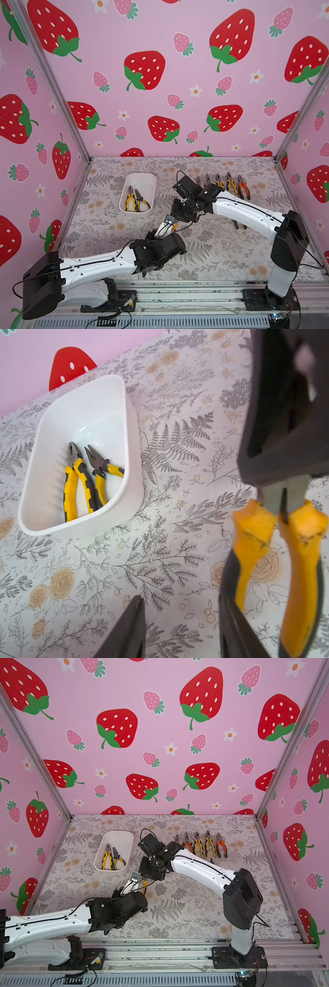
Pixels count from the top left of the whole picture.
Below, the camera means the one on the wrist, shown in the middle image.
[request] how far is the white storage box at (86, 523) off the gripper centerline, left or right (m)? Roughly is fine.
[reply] 0.12 metres to the left
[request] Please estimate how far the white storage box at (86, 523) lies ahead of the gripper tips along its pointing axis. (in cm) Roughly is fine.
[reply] 12 centimetres
